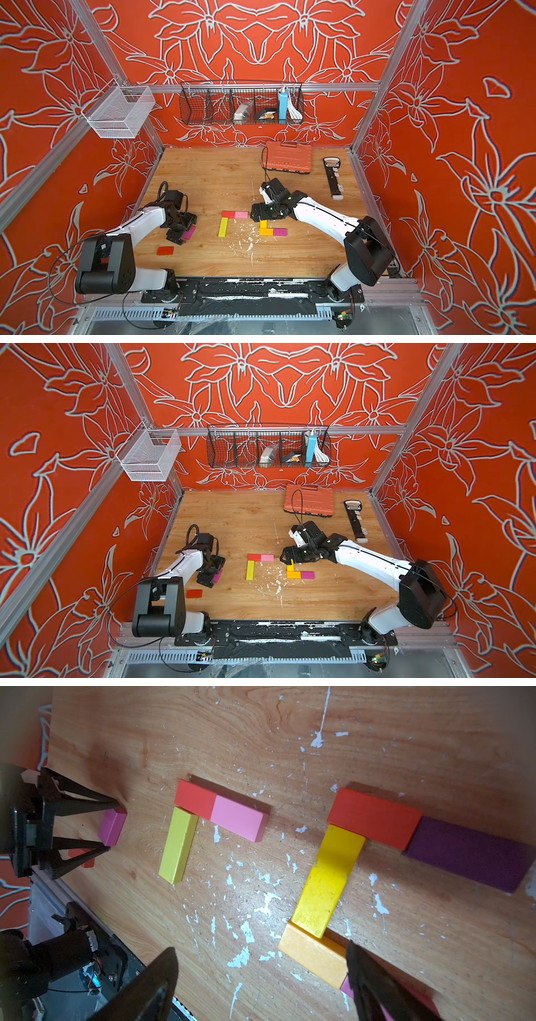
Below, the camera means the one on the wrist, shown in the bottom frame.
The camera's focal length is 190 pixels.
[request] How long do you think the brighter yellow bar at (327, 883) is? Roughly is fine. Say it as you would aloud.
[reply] eighty-nine millimetres
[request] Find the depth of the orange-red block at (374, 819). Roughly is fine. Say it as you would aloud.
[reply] one hundred forty-four millimetres
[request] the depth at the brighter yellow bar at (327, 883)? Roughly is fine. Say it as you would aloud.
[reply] one hundred sixty millimetres
